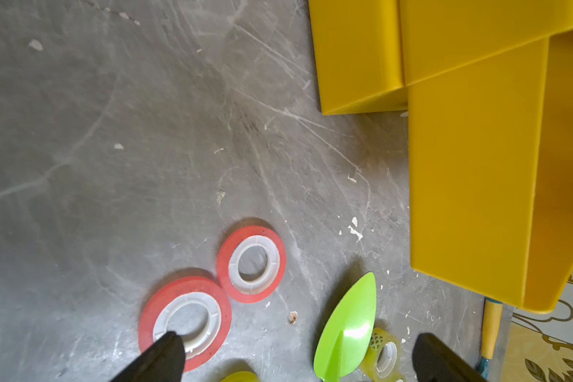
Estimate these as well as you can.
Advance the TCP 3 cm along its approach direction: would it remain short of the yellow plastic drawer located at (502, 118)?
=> Yep.
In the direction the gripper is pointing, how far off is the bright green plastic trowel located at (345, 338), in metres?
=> Roughly 0.100 m.
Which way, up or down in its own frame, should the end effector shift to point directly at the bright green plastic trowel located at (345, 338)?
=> Move the gripper down.
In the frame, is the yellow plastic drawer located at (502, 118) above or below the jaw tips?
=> The yellow plastic drawer located at (502, 118) appears above the jaw tips in the frame.
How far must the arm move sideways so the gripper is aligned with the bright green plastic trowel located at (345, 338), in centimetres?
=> Best guess: 5.1 cm right.
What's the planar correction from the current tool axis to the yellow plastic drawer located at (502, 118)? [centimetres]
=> Move 9.4 cm right and 7.2 cm up.
